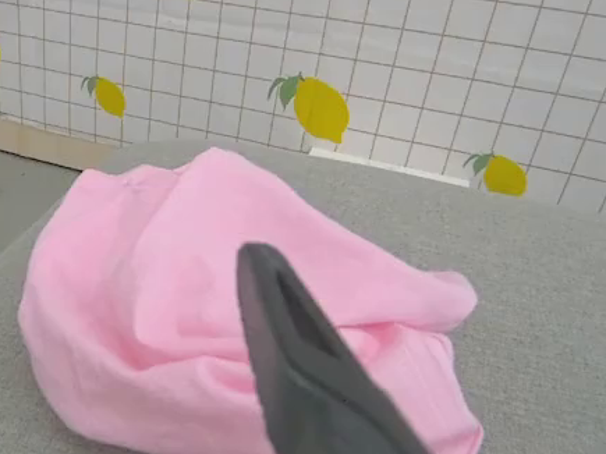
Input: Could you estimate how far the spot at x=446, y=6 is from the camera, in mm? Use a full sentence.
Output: Seen from the camera, the spot at x=446, y=6 lies at a depth of 962 mm.
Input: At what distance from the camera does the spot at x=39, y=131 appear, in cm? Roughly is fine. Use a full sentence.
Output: The distance from the camera to the spot at x=39, y=131 is 117 cm.
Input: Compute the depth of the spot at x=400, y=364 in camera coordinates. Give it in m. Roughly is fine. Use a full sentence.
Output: The spot at x=400, y=364 has a depth from the camera of 0.28 m.
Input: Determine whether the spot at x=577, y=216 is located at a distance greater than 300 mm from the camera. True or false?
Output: true
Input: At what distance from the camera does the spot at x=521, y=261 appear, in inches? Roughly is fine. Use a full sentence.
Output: The z-distance from the camera to the spot at x=521, y=261 is 18 in.
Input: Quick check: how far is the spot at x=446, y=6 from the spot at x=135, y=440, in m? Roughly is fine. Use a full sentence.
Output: The distance of the spot at x=446, y=6 from the spot at x=135, y=440 is about 0.82 m.
